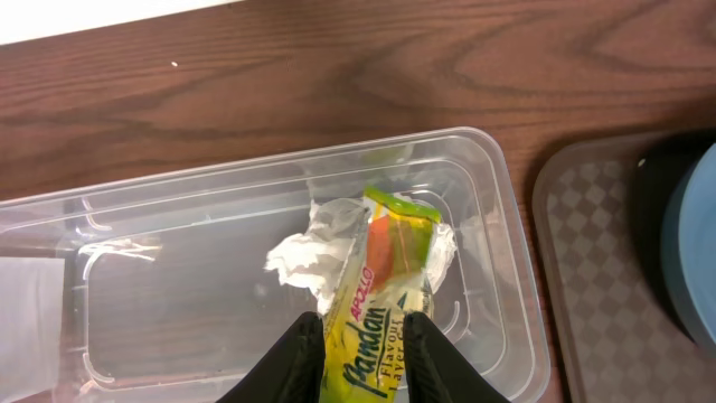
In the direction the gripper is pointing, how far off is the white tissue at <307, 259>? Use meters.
Approx. 0.133 metres.

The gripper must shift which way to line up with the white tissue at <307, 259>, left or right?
Left.

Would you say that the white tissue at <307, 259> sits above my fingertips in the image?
Yes.

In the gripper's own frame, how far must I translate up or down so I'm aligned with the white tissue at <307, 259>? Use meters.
0.070 metres down.

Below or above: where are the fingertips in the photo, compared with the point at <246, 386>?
Above.

